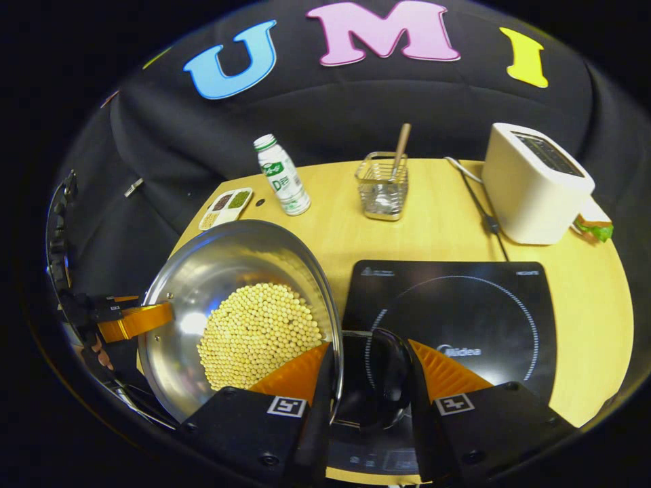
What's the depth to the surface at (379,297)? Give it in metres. 0.255
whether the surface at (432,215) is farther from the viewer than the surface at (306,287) yep
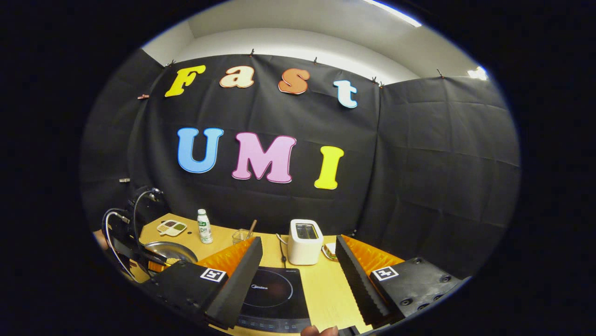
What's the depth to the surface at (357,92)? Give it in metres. 1.035
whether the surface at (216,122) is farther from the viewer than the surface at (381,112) nope
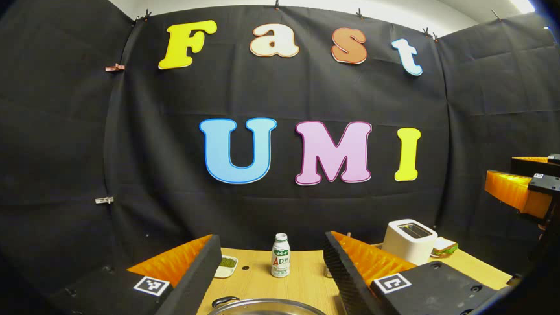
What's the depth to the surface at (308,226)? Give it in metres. 0.913
